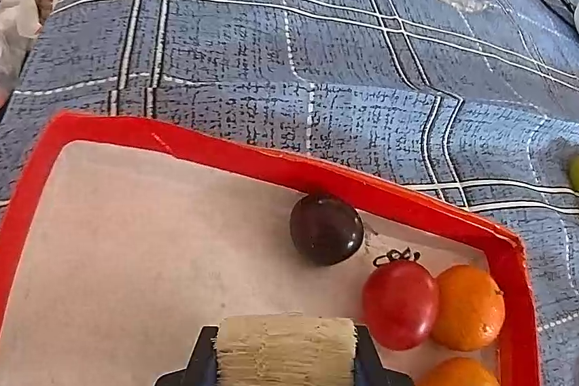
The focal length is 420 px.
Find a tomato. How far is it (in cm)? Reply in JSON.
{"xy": [399, 297], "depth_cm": 14.2}
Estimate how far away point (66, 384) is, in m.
0.116
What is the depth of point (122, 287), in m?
0.133
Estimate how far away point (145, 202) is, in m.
0.143
